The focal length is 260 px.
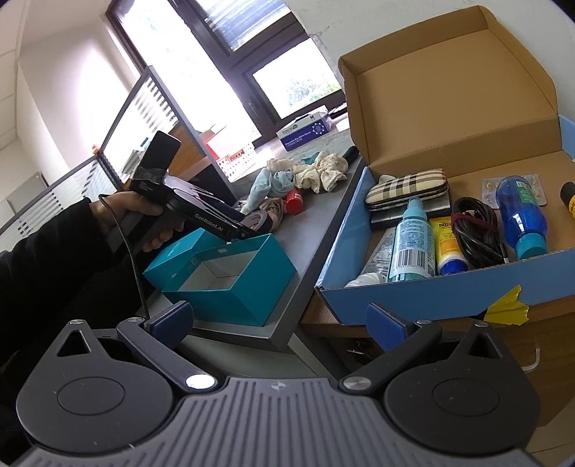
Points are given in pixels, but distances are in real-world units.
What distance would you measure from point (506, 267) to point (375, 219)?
0.654 ft

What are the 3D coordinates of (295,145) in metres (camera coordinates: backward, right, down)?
(-0.667, 0.043, -0.252)

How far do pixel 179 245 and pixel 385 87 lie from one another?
0.472 metres

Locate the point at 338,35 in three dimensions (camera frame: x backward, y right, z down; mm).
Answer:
(-408, 119, -414)

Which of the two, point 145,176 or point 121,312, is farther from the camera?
point 121,312

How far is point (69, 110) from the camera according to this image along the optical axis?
1.405m

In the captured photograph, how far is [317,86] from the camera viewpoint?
1321 mm

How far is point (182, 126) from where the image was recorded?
2.239 feet

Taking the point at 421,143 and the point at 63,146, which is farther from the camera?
the point at 63,146

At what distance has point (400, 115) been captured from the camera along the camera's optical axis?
1.158 feet

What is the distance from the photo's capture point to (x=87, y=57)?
1.479 m

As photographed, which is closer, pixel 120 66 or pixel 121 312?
pixel 121 312

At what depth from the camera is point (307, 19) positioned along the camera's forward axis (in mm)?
408

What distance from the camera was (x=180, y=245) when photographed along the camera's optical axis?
47.4cm

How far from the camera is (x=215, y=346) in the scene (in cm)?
33.0

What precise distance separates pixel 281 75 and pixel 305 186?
4.170 feet

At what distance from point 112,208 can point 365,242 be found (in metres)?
0.313

